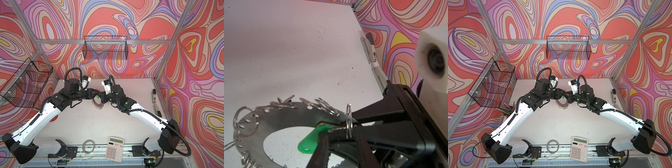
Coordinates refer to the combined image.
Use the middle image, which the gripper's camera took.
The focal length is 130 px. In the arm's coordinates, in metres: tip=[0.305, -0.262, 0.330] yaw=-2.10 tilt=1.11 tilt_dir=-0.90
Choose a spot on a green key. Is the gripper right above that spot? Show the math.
Green key: at (309, 141)
Spot straight below the gripper: (333, 143)
Offset right in the image ≈ -0.009 m
Offset up in the image ≈ 0.002 m
Image right, in the arm's axes = (cos(yaw), sin(yaw)) = (cos(-2.10), sin(-2.10)) = (-0.505, -0.863)
Image up, in the arm's axes = (-sin(yaw), cos(yaw)) = (0.863, -0.505)
Move = offset right × image right + offset up × image up = -0.009 × (-0.505, -0.863) + 0.002 × (0.863, -0.505) = (0.006, 0.007) m
New position = tip + move = (0.305, -0.262) + (0.006, 0.007) = (0.311, -0.255) m
Length of the move = √(0.006² + 0.007²) = 0.009 m
Lined up (within 0.02 m)? 0.009 < 0.02, so yes
